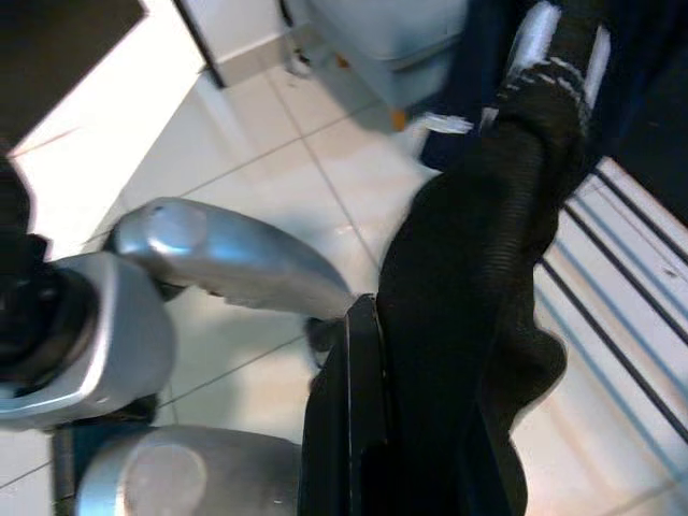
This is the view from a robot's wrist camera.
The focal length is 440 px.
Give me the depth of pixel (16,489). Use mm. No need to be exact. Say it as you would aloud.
eight hundred thirty-eight millimetres
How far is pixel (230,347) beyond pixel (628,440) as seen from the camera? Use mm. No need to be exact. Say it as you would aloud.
one hundred eighty-seven millimetres
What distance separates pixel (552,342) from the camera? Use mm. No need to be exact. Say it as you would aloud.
one hundred fourteen millimetres
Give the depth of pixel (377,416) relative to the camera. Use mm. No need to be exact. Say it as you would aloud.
sixty-nine millimetres
